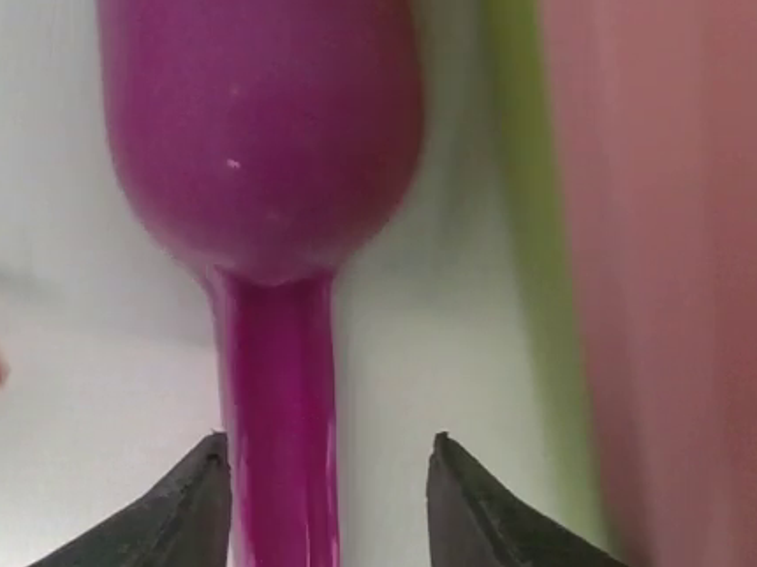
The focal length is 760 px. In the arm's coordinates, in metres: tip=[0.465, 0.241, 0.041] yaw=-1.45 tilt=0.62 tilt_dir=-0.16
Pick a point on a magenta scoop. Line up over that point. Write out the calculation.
Magenta scoop: at (257, 36)
Spot straight below the gripper: (331, 449)
Gap right in the image ≈ -0.014 m
Gap up in the image ≈ 0.073 m
Image right, in the arm's axes = (cos(yaw), sin(yaw)) = (cos(-1.45), sin(-1.45)) = (0.121, -0.993)
Image up, in the arm's axes = (-sin(yaw), cos(yaw)) = (0.993, 0.121)
Move = gap right · image right + gap up · image up = -0.014 · (0.121, -0.993) + 0.073 · (0.993, 0.121) = (0.071, 0.023) m
Target = tip + move = (0.465, 0.241) + (0.071, 0.023) = (0.536, 0.264) m
Length of the move = √(0.071² + 0.023²) = 0.075 m
Lined up already (within 0.02 m)? 0.075 ≥ 0.02, so no
